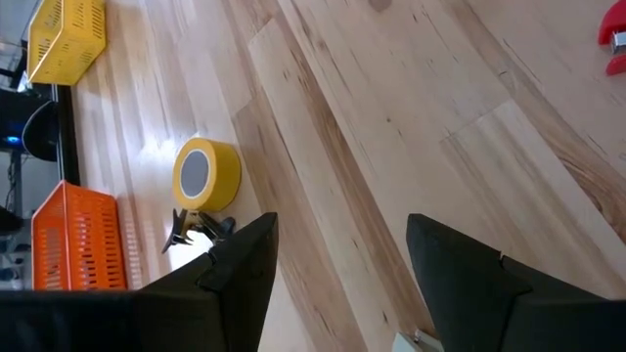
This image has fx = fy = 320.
1. How much space is there between your fingertips and the yellow tape roll at (207, 166)? Answer in inches.
Looks like 6.9 in.
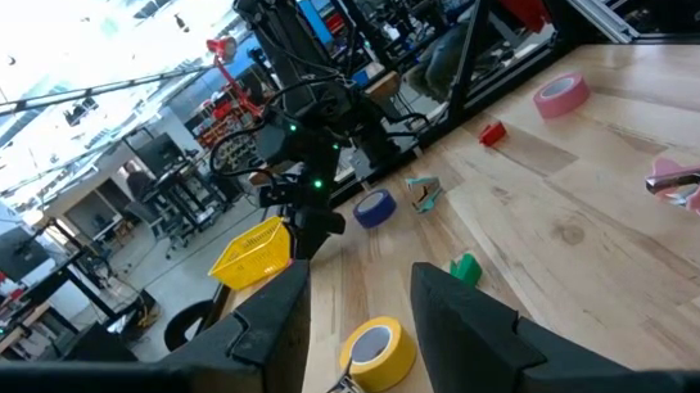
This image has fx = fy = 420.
2. How much space is there between your fingertips and the yellow tape roll at (379, 346)? Answer in inches.
Looks like 10.2 in.
